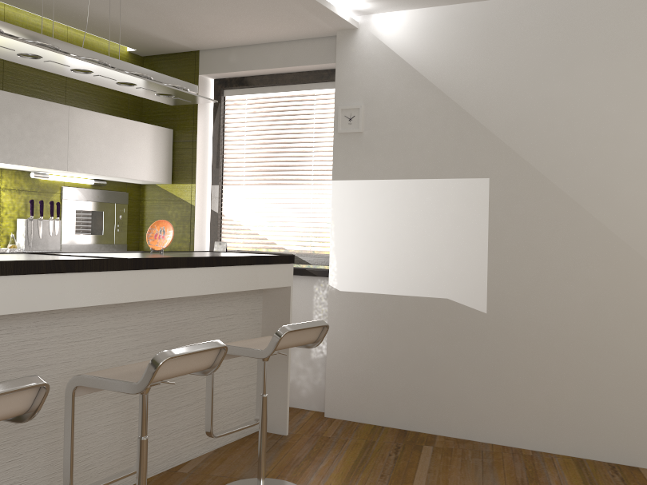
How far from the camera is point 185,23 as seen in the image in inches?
190

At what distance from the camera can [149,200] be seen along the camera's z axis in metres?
5.78

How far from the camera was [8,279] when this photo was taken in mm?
2589

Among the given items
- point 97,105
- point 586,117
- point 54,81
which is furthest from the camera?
point 97,105

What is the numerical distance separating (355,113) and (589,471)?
2.64m

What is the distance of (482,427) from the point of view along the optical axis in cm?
440

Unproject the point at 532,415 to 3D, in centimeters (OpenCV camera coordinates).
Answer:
(127, 105, 426)

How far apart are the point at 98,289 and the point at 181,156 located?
9.17 ft

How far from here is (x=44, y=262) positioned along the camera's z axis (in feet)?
8.94

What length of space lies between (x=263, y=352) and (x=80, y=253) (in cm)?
116

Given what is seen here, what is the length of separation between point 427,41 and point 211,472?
294cm

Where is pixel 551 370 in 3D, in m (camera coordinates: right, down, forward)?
(1.37, 0.77, 4.21)

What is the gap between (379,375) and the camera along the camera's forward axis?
186 inches

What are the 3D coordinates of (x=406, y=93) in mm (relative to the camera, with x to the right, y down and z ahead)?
(543, -973, 4649)

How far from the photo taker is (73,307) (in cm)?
286

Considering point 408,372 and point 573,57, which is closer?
point 573,57

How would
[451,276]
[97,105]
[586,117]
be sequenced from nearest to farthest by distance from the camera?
1. [586,117]
2. [451,276]
3. [97,105]

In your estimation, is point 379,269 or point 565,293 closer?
point 565,293

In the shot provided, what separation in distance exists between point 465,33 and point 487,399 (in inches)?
90.5

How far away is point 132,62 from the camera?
569cm

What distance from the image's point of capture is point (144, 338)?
3.54 metres

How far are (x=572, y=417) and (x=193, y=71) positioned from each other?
12.2 ft

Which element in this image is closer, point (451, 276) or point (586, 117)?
point (586, 117)
